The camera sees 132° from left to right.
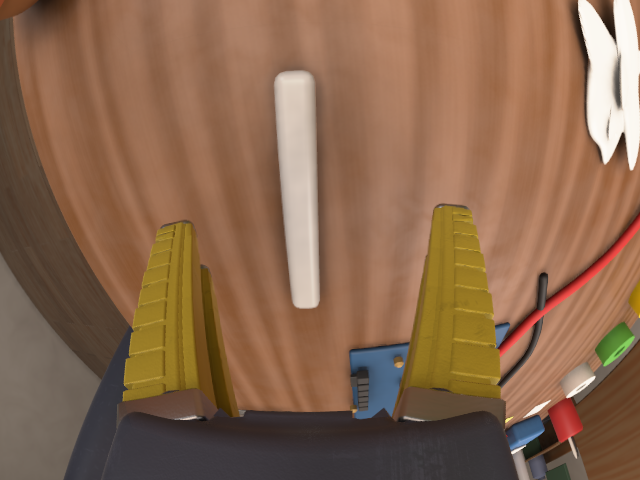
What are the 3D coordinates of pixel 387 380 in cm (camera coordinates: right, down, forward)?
(9.6, 19.9, 35.1)

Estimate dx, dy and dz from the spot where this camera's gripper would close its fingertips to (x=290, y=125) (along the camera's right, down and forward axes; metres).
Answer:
(-0.015, -0.074, 0.015)

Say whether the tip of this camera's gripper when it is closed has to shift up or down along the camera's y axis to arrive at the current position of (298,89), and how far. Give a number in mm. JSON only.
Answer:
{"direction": "up", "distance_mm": 93}

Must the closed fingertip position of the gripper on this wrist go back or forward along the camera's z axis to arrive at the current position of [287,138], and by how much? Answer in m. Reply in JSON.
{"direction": "forward", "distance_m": 0.020}

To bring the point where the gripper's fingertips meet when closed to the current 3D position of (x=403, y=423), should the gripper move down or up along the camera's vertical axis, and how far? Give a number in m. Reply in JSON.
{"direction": "down", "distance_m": 0.035}

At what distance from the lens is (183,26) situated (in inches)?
5.28

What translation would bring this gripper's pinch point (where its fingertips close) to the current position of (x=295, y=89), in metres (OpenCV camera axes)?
(-0.011, -0.093, 0.002)

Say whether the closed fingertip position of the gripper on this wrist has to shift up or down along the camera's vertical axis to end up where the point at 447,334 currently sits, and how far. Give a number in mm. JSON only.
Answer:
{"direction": "down", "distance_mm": 23}

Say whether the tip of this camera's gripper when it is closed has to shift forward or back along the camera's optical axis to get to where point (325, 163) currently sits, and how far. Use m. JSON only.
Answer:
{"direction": "forward", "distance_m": 0.047}

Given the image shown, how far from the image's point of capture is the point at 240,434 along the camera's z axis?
0.149 feet

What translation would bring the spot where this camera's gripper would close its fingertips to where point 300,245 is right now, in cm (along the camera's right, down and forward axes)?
(-1.1, 0.1, 6.4)

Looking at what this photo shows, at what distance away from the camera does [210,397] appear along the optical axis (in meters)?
0.064

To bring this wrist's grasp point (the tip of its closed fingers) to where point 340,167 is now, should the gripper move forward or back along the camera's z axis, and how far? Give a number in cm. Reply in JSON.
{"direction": "forward", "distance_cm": 4.9}

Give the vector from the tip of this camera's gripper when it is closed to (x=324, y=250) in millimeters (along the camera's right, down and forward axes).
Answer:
(7, 6, 89)

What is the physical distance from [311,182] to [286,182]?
17mm

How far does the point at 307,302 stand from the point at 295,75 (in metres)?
0.184

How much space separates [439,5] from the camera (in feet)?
0.415

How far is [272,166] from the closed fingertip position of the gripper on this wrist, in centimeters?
8.0

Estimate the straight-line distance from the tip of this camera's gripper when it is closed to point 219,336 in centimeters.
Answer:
6.7

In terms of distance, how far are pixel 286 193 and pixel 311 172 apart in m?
0.023
